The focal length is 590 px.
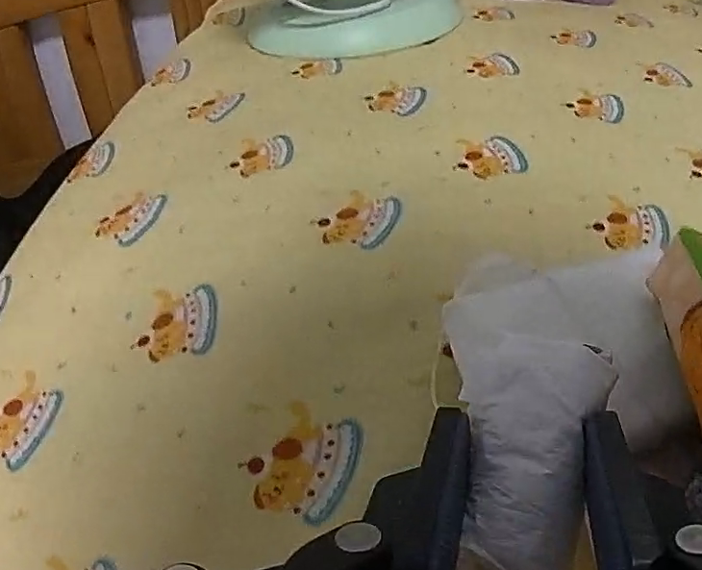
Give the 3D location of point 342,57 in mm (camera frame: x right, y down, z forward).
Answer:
(-12, -157, 395)

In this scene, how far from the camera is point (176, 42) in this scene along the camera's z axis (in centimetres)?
64.0

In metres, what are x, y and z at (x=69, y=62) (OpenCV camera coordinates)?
(-0.373, -0.265, 0.654)

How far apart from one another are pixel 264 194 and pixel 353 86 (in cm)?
11.7

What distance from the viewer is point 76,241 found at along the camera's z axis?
273 millimetres

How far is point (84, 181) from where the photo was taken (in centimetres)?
31.6

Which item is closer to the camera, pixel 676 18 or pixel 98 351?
pixel 98 351

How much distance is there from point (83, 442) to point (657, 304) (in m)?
0.192

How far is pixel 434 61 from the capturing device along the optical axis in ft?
1.231

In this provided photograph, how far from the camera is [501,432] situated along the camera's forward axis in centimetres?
11.0

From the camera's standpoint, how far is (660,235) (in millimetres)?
226

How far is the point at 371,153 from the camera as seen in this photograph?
0.971 ft

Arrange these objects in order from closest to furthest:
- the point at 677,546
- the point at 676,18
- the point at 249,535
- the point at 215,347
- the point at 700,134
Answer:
the point at 677,546 < the point at 249,535 < the point at 215,347 < the point at 700,134 < the point at 676,18

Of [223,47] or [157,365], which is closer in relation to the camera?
[157,365]

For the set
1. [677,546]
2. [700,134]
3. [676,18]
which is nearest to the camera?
[677,546]

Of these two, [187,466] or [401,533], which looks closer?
[401,533]

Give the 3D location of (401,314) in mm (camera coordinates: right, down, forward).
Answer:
(18, 11, 213)

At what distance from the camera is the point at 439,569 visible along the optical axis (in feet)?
0.242

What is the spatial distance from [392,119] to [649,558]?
287mm

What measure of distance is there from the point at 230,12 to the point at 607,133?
0.368 m

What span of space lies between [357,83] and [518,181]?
0.477 ft

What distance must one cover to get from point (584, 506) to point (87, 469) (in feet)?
0.520

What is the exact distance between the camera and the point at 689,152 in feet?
0.879
